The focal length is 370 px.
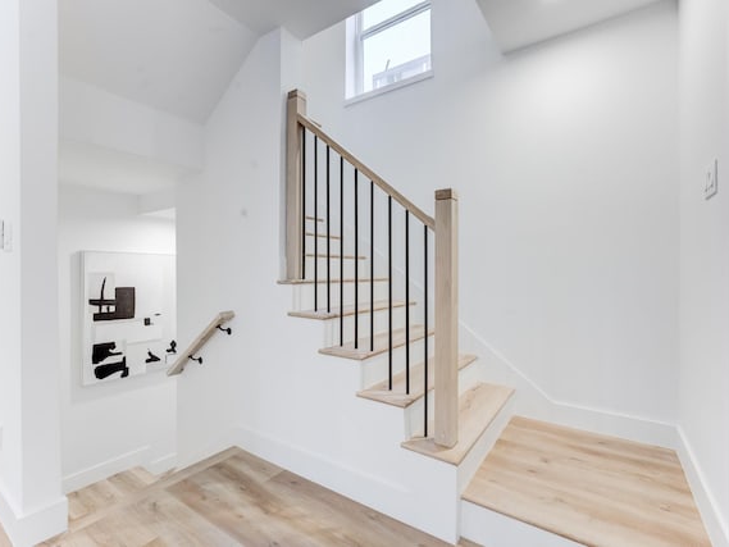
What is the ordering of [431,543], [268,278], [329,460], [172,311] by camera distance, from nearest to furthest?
1. [431,543]
2. [329,460]
3. [268,278]
4. [172,311]

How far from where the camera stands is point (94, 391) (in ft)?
11.9

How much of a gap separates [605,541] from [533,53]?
263 cm

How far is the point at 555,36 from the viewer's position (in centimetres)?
229

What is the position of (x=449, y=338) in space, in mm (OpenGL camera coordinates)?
(365, -281, -1592)

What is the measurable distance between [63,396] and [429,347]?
3.36m

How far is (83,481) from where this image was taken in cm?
351

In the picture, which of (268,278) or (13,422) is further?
(268,278)

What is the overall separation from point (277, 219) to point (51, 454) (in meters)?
1.53

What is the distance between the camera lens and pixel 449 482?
1.54 m

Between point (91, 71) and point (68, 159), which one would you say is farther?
point (68, 159)

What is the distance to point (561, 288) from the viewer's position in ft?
7.55

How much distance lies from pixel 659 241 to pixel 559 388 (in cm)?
103

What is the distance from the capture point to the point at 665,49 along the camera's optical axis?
1.99 metres

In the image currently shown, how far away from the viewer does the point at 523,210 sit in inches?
95.9

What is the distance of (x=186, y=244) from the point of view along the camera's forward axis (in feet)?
9.89

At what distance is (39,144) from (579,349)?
2.90 m

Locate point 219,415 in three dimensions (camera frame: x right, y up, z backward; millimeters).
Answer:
(-994, -978, -2584)

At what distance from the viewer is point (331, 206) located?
3537 mm

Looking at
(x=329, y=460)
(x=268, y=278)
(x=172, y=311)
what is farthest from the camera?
(x=172, y=311)

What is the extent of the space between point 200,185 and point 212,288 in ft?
2.63

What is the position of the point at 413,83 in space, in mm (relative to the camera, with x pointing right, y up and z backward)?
(390, 1509, -2952)

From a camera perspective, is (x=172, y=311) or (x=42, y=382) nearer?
(x=42, y=382)
